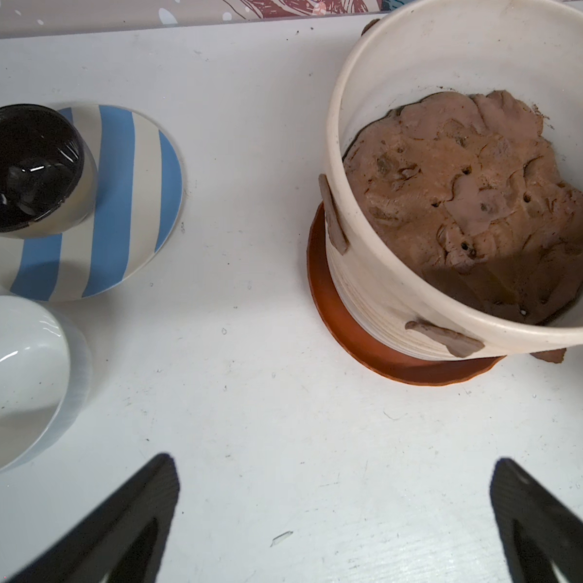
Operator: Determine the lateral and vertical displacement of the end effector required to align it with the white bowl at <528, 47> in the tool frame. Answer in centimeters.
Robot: The gripper should go 13 centimeters right and 12 centimeters up.
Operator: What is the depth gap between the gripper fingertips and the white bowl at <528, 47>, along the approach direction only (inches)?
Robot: 8 inches forward.
